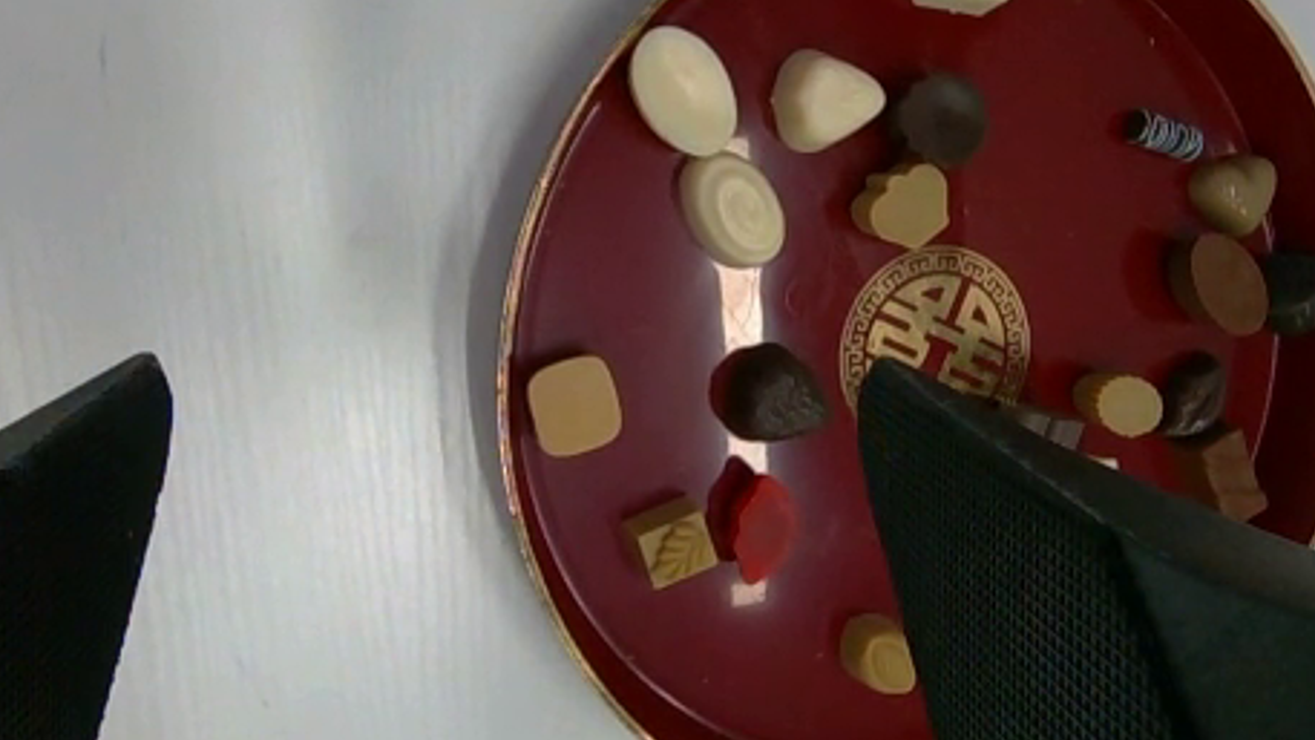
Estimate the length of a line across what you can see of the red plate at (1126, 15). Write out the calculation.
Physical size: about 29.4 cm
Edge pixels: (555, 608), (1279, 34)
Apparent size = sqrt((1279 - 555)^2 + (608 - 34)^2) = 924 px
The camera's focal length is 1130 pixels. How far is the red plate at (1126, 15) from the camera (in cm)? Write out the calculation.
Distance = focal length * physical size / apparent size = 1130 * 29.4 / 924 = 36.0 cm
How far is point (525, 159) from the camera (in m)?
0.330
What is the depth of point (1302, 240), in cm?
38.6
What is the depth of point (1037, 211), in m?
0.369
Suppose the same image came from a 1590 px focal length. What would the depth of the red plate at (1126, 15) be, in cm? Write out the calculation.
Distance = focal length * physical size / apparent size = 1590 * 29.4 / 924 = 50.6 cm
